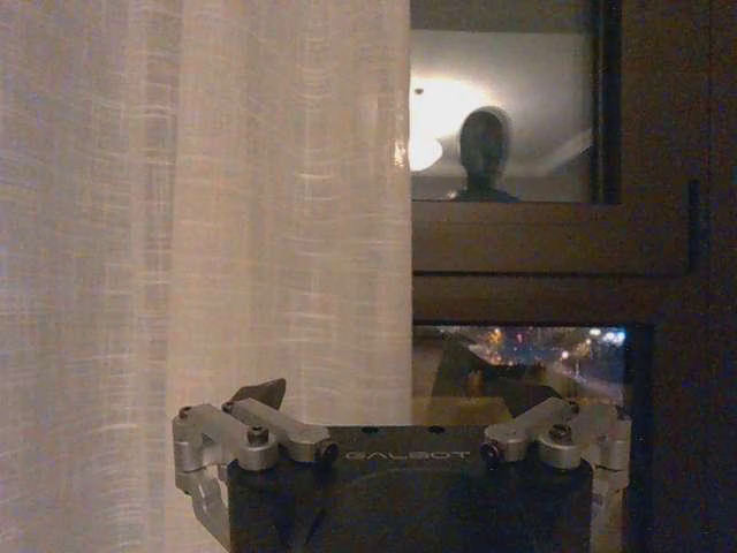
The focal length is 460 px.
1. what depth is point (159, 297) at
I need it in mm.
332 mm
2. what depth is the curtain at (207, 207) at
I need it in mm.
286 mm
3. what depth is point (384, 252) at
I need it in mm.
321 mm
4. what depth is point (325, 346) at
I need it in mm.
338 mm
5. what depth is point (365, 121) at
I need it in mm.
332 mm
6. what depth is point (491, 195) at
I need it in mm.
511 mm
